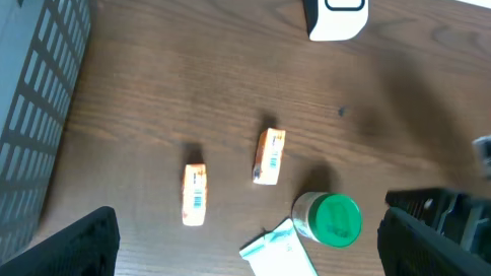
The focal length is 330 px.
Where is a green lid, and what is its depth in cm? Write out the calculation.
Location: (335, 211)
Edge pixels: (308, 220), (361, 220)
Span in pixels = 361 - 308 = 53 px
True span ≈ 6.6 cm
Distance = focal length × true span / span in pixels = 330 × 6.6 / 53 = 41.1 cm
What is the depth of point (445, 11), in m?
0.653
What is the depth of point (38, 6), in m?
0.256
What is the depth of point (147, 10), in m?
0.505
